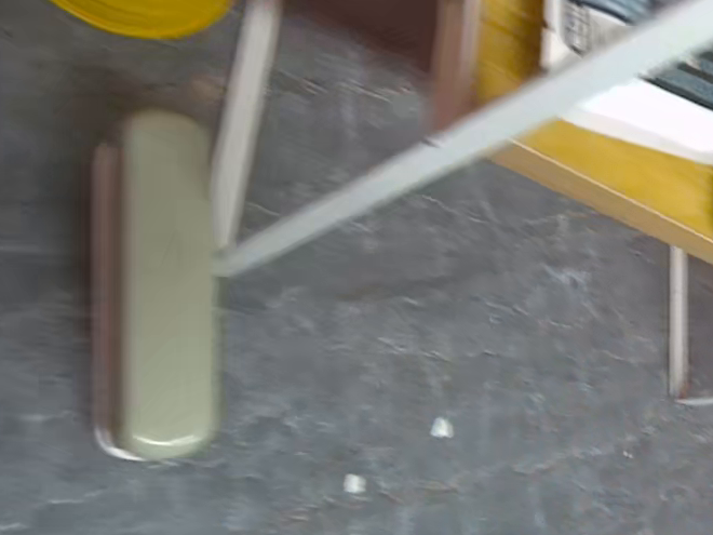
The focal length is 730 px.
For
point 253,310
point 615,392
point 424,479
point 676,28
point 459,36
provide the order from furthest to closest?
point 615,392 → point 424,479 → point 253,310 → point 459,36 → point 676,28

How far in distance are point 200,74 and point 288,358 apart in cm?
11.1

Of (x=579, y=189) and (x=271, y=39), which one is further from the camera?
(x=271, y=39)

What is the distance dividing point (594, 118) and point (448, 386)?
0.623 ft

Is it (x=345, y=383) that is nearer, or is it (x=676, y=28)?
(x=676, y=28)

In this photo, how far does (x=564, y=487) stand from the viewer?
0.36 m

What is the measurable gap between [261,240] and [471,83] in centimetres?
10.5

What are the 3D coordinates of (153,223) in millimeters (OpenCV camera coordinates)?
(-60, -13, 247)

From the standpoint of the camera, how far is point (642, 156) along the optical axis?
0.18 meters

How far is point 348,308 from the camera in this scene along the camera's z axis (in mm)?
320

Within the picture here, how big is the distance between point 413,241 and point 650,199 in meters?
0.16

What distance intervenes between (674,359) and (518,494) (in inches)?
5.59

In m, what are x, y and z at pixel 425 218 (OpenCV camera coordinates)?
(0.035, -0.022, 0.347)

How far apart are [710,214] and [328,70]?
0.634 ft

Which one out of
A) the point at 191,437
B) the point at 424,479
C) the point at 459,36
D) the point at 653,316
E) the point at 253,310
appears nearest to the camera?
the point at 459,36

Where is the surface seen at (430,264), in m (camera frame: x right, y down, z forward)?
(0.037, -0.002, 0.344)

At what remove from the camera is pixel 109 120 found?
28.9cm

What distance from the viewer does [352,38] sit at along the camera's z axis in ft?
1.14

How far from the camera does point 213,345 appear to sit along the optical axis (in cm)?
25.3

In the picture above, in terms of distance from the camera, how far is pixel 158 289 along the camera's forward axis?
0.24m

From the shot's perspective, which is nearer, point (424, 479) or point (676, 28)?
point (676, 28)

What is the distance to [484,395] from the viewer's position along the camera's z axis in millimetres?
344

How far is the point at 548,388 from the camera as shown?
1.192 ft
